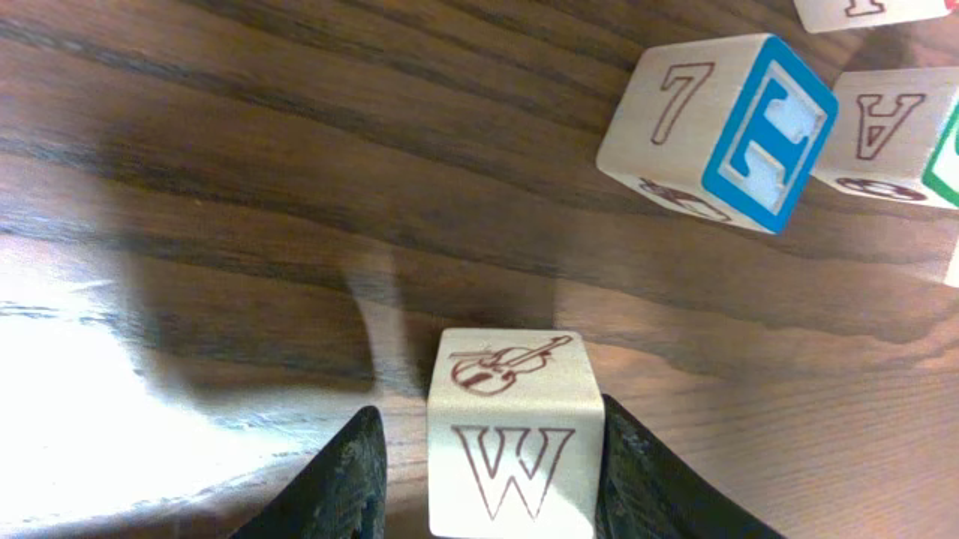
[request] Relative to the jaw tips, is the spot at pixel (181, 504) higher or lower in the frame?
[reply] In the frame, the spot at pixel (181, 504) appears lower than the jaw tips.
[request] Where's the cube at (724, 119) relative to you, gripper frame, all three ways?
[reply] You'd move 45 millimetres to the right, 59 millimetres up and 20 millimetres forward.
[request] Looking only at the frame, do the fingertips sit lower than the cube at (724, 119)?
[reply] Yes.
